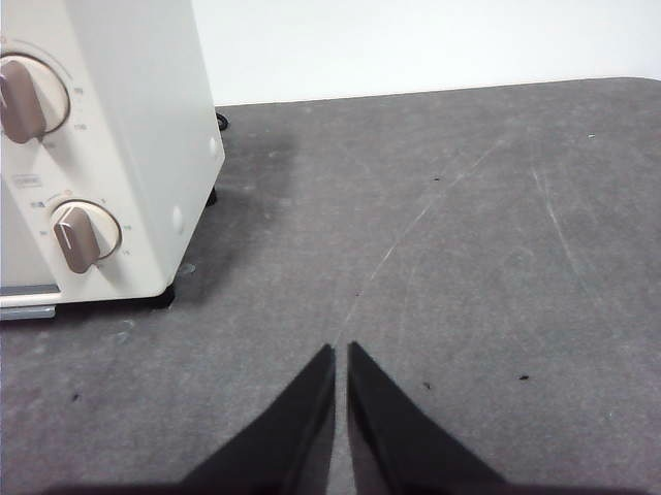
(1) From where the camera stands, is the spot at pixel (x=406, y=232) or the spot at pixel (x=133, y=153) closer?
Solution: the spot at pixel (x=133, y=153)
(2) what is distance of the spot at pixel (x=617, y=208) to the camera
Answer in millimeters.
Solution: 386 mm
(3) Measure the straight-line distance from the spot at pixel (x=85, y=129) to the spot at pixel (x=508, y=264). Answer in millimeters.
Solution: 276 mm
(4) Please compute the straight-line distance between the spot at pixel (x=617, y=208) and the spot at pixel (x=620, y=357). Answer in millimeters.
Solution: 173 mm
(5) Estimate the camera's range to the spot at pixel (x=85, y=129). Answer in millimeters.
Solution: 226 mm
(6) How far away does the spot at pixel (x=620, y=357) sit from the point where this was shot, in millimeters?
Solution: 260 mm
(7) I'd like to know which is nearer the camera: the spot at pixel (x=333, y=23) or the spot at pixel (x=508, y=264).
Solution: the spot at pixel (x=508, y=264)
